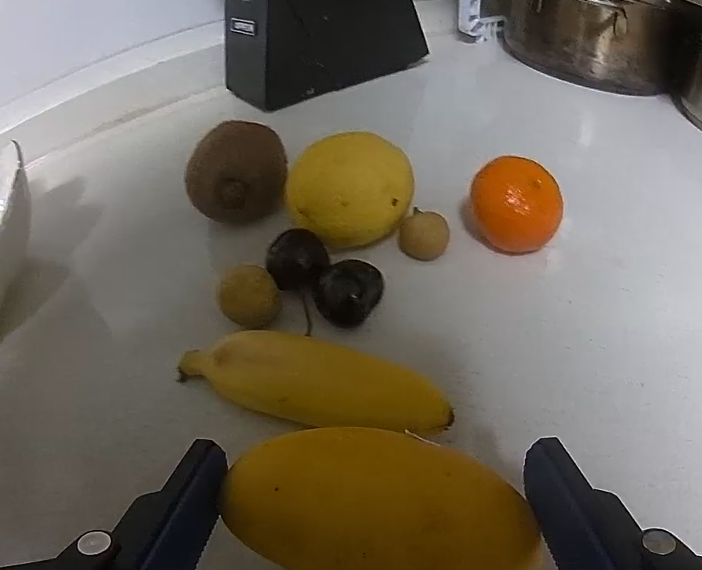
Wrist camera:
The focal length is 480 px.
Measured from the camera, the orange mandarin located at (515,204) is 20.7 cm away.
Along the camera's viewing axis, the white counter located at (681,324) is 18.8 cm out.
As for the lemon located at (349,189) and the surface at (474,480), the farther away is the lemon located at (349,189).
